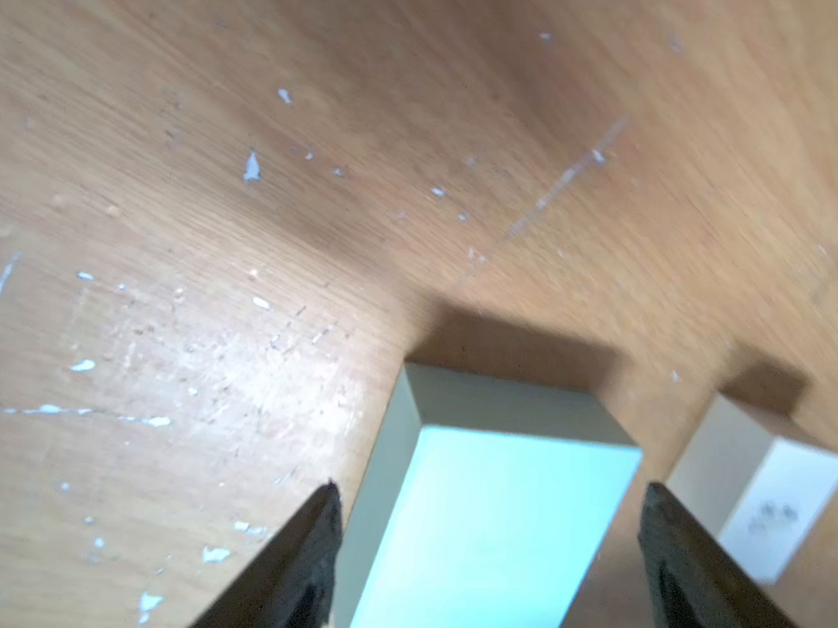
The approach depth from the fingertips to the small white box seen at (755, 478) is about 3 inches.
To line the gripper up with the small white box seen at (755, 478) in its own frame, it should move 5 inches right and 4 inches down.
